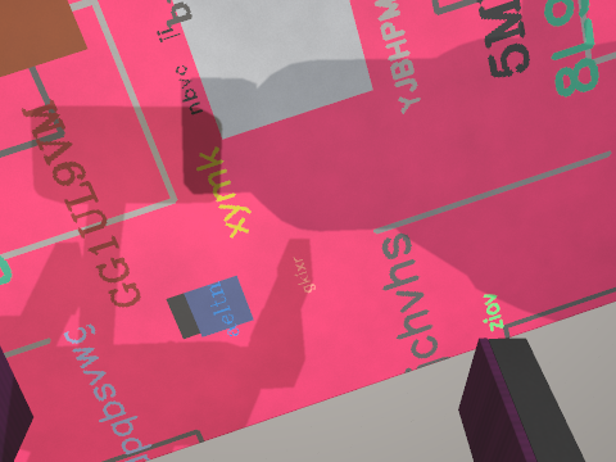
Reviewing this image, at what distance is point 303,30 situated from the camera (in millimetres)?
255

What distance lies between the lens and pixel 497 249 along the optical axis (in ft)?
0.981

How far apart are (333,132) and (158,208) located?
0.097 metres

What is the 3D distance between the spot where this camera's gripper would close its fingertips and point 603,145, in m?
0.258

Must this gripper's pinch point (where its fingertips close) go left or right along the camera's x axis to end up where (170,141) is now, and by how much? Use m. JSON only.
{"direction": "left", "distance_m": 0.055}

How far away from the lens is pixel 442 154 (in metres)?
0.280

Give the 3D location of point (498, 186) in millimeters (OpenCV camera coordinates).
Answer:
(103, -24, 288)

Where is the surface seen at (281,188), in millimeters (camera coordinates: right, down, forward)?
(-14, -22, 276)

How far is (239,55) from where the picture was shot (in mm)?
255

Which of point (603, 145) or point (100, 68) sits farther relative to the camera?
point (603, 145)

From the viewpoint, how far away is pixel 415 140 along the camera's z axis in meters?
0.276

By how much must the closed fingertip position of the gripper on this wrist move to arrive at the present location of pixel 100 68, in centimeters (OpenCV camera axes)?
(-8.4, -10.8, 13.6)

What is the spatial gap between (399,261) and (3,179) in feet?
0.676

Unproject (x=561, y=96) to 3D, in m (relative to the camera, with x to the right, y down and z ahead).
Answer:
(0.133, -0.070, 0.278)

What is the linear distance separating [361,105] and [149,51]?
105 mm

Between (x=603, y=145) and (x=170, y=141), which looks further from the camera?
(x=603, y=145)

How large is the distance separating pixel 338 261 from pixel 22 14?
0.191m

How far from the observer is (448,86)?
10.64 inches

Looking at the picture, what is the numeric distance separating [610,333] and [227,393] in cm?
133.2

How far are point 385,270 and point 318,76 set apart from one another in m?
0.110

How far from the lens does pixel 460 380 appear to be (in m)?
1.338

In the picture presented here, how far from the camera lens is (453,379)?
1335 mm

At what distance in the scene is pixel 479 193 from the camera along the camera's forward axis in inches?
11.35
